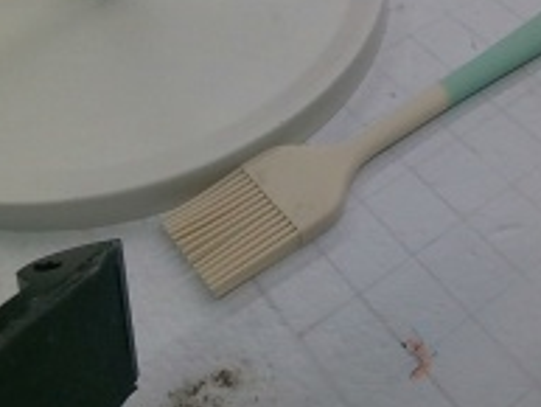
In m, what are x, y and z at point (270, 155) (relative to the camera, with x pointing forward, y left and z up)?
(0.187, -0.001, 0.014)

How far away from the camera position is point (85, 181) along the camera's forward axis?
0.609 ft

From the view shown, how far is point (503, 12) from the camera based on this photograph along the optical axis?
0.221 meters

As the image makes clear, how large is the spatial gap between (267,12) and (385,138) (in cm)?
6.8

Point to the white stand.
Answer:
(88,65)

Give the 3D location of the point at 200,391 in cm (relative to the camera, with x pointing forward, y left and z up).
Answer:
(15.4, 1.7, -4.7)

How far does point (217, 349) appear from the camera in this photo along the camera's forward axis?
160 millimetres

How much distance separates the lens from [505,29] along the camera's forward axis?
0.707 ft

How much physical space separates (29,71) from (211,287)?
0.106 m

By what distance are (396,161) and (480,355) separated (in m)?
0.067

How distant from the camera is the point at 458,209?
173 mm

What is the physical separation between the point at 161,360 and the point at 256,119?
77mm

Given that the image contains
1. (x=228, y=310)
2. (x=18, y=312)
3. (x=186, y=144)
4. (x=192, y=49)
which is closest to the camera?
(x=18, y=312)

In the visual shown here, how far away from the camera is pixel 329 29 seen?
212mm

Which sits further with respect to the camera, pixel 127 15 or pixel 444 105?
pixel 127 15

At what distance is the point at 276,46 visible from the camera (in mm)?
210

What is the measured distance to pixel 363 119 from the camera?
199 millimetres

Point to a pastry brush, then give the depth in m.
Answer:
(385, 133), 0.189 m

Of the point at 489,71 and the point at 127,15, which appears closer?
the point at 489,71
